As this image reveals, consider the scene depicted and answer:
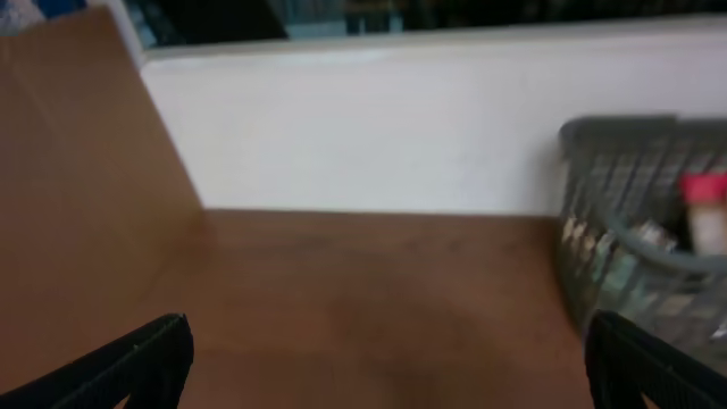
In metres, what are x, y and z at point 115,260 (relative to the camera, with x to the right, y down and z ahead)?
(-0.458, 0.103, 0.669)

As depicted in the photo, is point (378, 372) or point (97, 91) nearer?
point (378, 372)

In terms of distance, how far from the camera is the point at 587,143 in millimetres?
576

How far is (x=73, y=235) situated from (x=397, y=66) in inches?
23.75

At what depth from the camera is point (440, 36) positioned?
630 mm

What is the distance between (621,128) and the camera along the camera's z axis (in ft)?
1.827

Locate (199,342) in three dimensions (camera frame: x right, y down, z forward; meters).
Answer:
(-0.294, 0.243, 0.647)

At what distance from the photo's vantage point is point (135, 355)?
7.4 centimetres

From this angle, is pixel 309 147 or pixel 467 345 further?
pixel 309 147

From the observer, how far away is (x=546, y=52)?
0.589 metres

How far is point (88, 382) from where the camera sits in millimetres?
62

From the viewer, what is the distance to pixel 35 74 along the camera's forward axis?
0.530 m

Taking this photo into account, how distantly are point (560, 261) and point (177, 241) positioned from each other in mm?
799

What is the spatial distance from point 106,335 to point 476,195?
75.9cm

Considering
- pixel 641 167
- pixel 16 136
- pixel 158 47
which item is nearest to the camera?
pixel 16 136

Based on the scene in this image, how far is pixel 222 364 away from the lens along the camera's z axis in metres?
0.613

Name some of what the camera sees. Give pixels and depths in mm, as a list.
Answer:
- white wall [375,125]: 723 mm
- brown panel [78,170]: 597 mm

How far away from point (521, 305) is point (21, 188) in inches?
31.21
